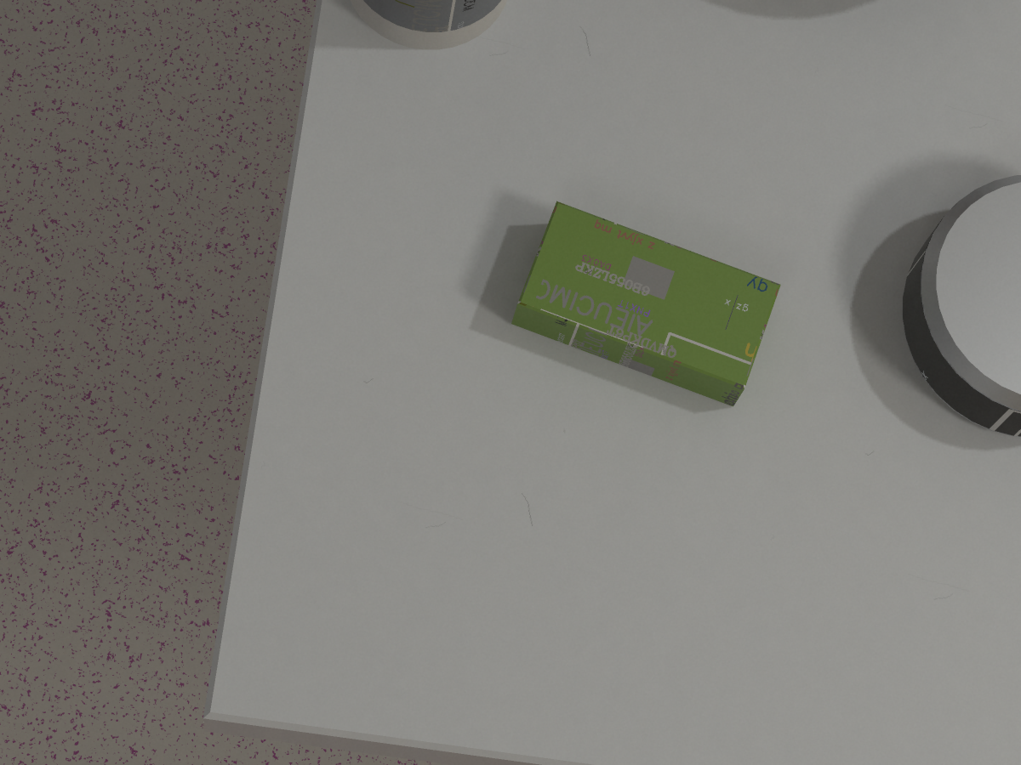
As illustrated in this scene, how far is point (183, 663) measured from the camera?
1.760 metres

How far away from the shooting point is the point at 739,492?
87.4 cm

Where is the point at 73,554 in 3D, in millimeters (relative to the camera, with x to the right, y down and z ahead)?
(-296, 117, 1774)

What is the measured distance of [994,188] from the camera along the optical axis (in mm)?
877

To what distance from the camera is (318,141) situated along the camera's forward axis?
2.939ft

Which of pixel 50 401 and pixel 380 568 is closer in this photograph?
pixel 380 568

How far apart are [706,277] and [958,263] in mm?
83

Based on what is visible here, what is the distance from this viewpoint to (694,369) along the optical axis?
862mm

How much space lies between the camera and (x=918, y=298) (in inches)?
34.29

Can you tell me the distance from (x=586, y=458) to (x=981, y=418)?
13.3cm

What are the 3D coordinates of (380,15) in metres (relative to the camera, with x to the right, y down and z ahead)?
(-0.044, -0.125, 0.895)

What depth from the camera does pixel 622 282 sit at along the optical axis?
0.867 m

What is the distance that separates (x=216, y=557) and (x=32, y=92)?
1.195 feet

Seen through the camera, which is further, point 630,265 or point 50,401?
point 50,401

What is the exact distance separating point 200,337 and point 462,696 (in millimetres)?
1010

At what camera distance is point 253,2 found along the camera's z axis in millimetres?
1903

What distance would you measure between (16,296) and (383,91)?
3.174 feet

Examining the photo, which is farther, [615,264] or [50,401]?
[50,401]

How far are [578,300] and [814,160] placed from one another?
10.8 cm

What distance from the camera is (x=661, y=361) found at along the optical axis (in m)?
0.865

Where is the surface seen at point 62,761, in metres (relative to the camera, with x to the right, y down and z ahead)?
(-0.296, 0.251, 1.734)
